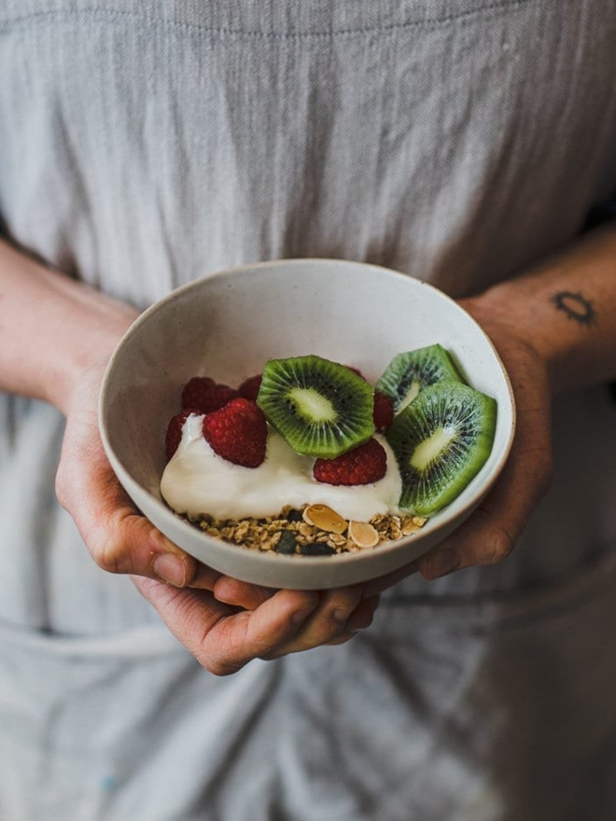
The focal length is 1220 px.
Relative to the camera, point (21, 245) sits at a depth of 564 millimeters.
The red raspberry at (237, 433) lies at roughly 440 millimeters from the camera.
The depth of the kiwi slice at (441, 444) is 455 millimeters.
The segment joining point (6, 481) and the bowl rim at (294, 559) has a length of 220 millimeters.
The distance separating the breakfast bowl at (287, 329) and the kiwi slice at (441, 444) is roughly 90 millimeters.
